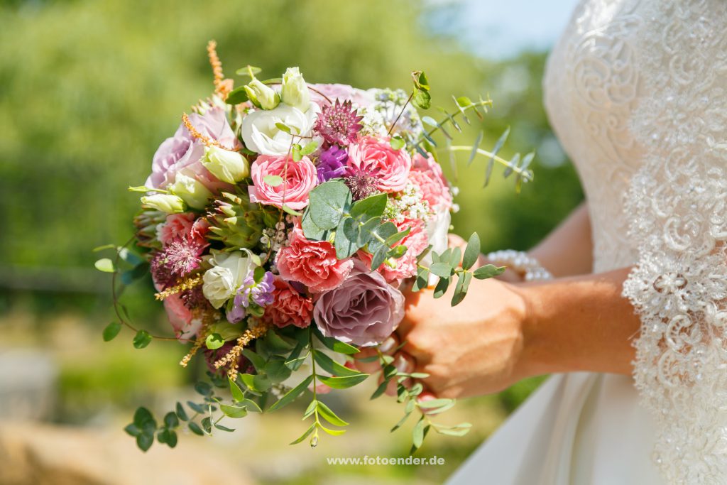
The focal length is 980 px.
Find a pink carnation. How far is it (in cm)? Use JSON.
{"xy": [312, 263], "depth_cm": 67.2}
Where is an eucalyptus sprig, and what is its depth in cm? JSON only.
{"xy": [456, 270], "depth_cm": 69.8}
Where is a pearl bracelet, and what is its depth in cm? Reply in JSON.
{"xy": [520, 265], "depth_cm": 93.3}
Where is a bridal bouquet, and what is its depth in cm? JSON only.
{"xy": [296, 243], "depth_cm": 67.7}
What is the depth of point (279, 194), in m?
0.673
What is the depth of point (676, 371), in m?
0.727
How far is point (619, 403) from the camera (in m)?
0.820
